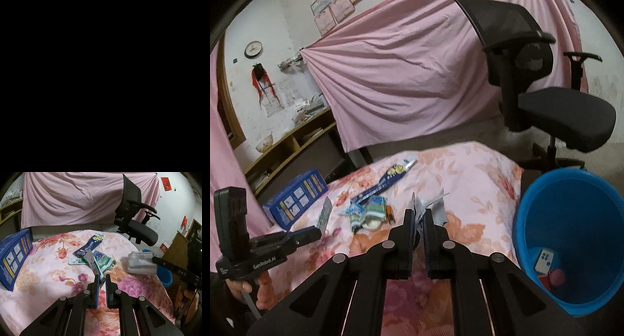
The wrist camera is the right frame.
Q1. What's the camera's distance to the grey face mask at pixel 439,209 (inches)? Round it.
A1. I'd estimate 7 in.

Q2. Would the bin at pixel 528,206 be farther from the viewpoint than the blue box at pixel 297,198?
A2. Nope

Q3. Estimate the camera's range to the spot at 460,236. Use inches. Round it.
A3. 6 in, roughly.

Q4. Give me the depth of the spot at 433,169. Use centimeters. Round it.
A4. The camera is 28 cm from the spot at 433,169.

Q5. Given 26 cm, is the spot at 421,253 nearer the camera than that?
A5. Yep

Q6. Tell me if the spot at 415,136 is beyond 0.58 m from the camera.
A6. Yep

